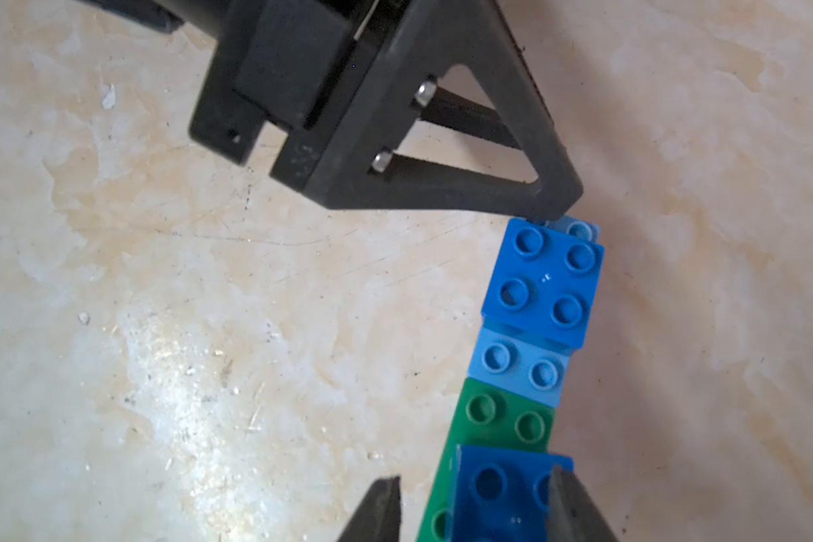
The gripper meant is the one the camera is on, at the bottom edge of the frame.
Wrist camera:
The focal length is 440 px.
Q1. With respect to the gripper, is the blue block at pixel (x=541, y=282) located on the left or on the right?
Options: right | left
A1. right

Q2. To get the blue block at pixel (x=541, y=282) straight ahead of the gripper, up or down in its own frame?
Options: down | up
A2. up

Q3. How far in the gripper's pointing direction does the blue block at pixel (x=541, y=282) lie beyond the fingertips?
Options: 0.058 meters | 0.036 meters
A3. 0.058 meters

